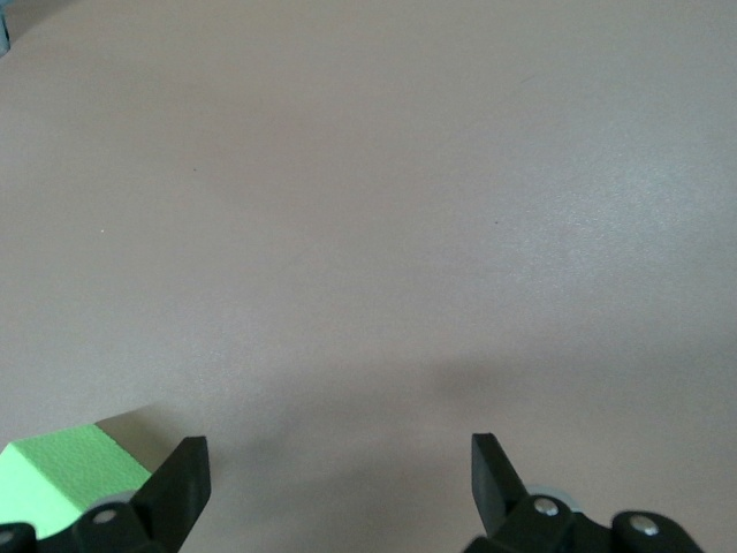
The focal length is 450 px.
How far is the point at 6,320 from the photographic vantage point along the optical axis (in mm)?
313

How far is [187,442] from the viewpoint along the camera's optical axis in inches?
5.54

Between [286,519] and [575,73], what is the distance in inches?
12.23

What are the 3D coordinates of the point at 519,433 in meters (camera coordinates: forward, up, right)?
(0.243, -0.085, 0.081)

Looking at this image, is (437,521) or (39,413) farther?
(39,413)

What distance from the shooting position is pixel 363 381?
0.26 m

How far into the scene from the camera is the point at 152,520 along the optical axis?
0.11 metres

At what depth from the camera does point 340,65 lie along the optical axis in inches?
11.06

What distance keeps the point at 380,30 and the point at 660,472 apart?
0.30m

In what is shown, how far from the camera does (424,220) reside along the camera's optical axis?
263mm

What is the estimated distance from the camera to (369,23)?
0.28 metres

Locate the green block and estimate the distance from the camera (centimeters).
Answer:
(59, 471), 24.2 centimeters

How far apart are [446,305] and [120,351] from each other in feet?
0.71

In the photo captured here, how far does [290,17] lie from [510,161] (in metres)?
0.17

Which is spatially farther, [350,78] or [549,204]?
[350,78]

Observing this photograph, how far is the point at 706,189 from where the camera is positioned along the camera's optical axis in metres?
0.24

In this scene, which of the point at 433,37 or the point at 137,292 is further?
the point at 137,292

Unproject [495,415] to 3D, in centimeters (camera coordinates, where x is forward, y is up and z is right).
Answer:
(24.6, -7.6, 6.9)
